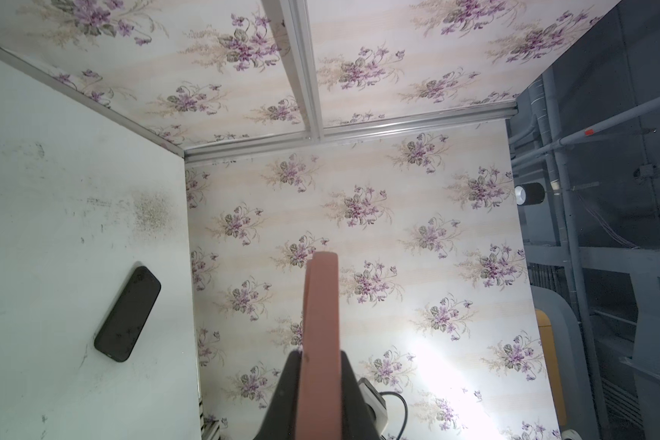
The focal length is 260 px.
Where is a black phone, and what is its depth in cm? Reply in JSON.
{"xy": [115, 340], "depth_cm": 43.5}
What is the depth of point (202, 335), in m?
0.775
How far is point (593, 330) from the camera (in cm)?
198.7
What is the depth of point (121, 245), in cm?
47.9
